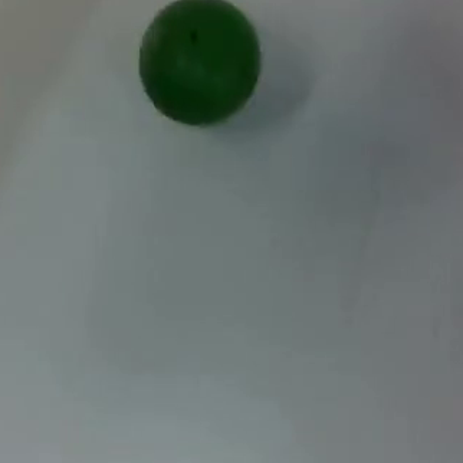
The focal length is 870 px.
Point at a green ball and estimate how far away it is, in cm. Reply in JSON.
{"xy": [202, 51], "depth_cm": 30.1}
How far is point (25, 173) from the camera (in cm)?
34.4
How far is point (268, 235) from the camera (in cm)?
33.1
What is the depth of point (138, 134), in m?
0.341
